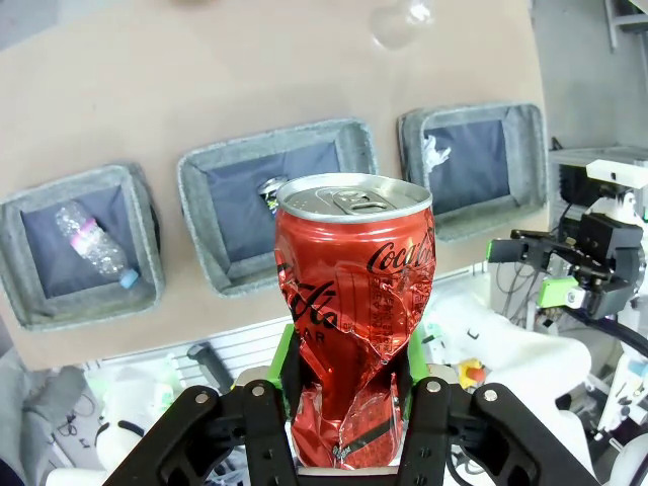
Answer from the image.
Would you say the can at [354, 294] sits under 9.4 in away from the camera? Yes.
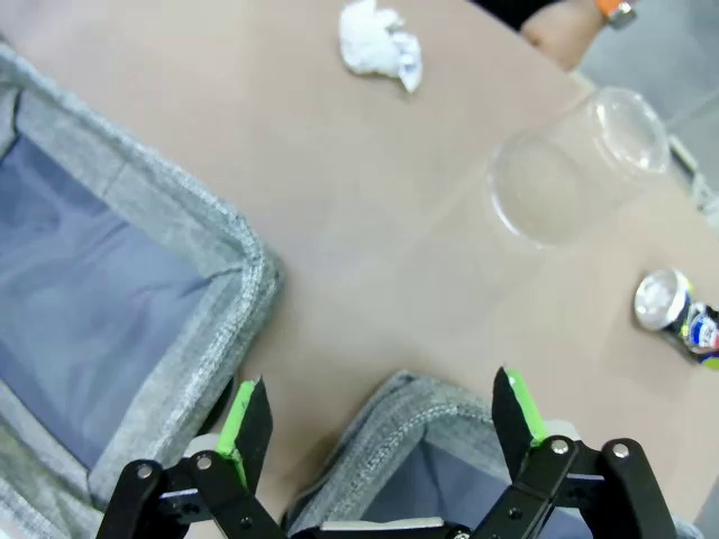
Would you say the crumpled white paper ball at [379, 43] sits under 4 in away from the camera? No.
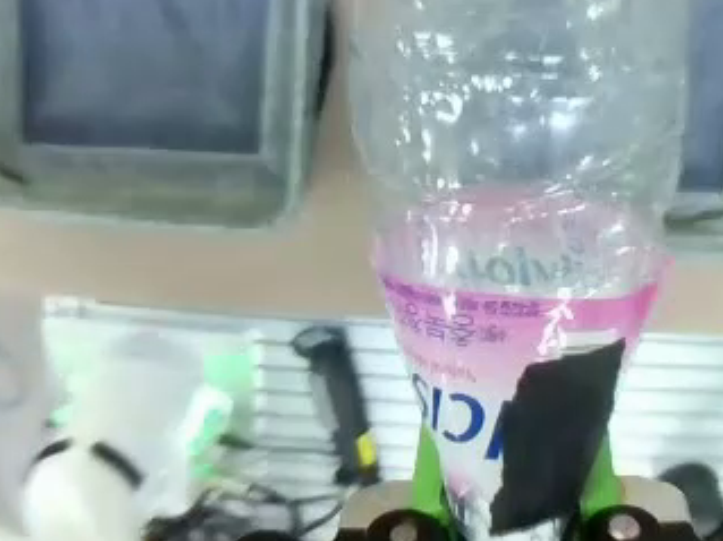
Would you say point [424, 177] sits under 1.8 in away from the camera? No.
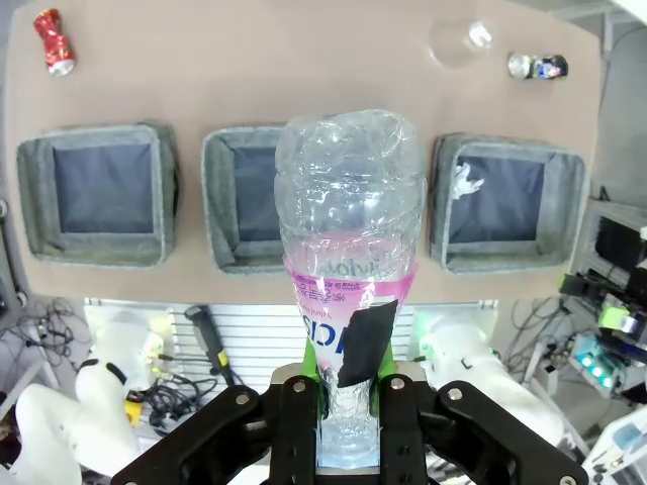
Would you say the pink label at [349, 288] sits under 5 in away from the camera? Yes.
